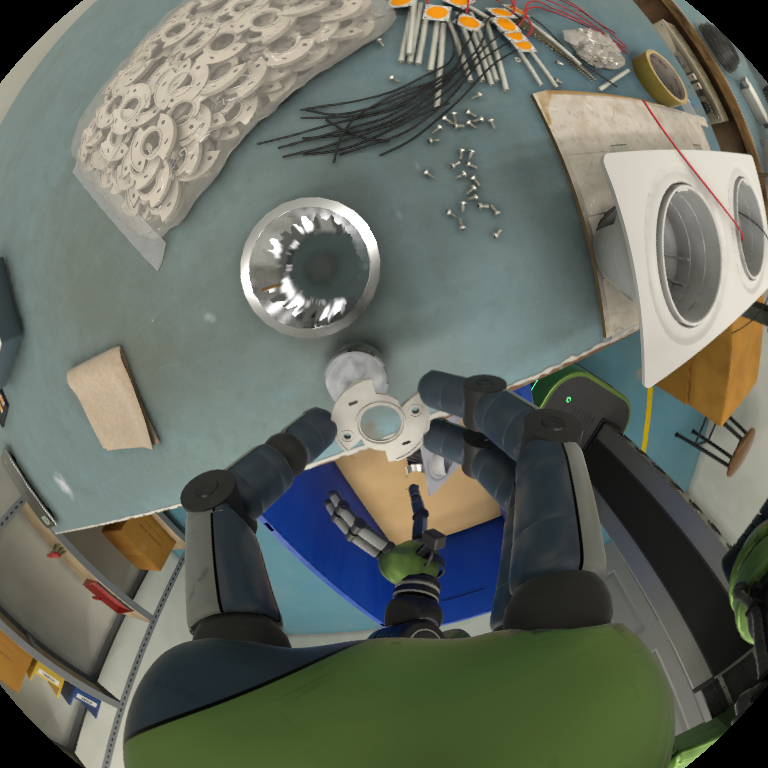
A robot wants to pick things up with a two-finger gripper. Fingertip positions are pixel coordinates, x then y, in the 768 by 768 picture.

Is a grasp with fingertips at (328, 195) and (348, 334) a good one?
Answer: Yes

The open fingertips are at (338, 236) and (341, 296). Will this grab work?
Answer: No

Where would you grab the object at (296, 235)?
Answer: [[317, 194], [321, 340]]

